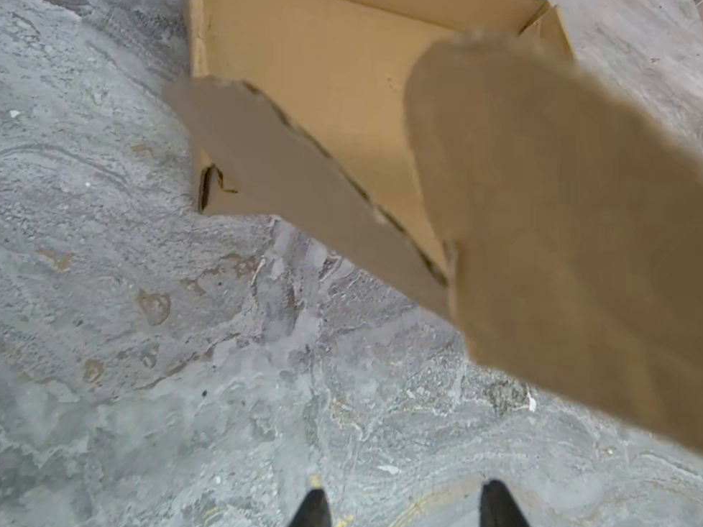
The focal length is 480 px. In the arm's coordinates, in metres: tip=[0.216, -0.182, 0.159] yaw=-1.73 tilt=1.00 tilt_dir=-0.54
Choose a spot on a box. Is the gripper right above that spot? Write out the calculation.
Box: pixel (326, 44)
Going straight down, the gripper lands at: (228, 494)
Error right in the picture ~ 0.026 m
Error up in the picture ~ 0.251 m
Picture right, in the arm's axes = (cos(yaw), sin(yaw)) = (cos(-1.73), sin(-1.73)) = (-0.159, -0.987)
Picture up, in the arm's axes = (-sin(yaw), cos(yaw)) = (0.987, -0.159)
Move = error right * picture right + error up * picture up = 0.026 * (-0.159, -0.987) + 0.251 * (0.987, -0.159) = (0.244, -0.066) m
Target = tip + move = (0.216, -0.182) + (0.244, -0.066) = (0.460, -0.248) m
Length of the move = sqrt(0.244**2 + (-0.066)**2) = 0.253 m
Lined up (within 0.02 m)? 0.253 >= 0.02, so no
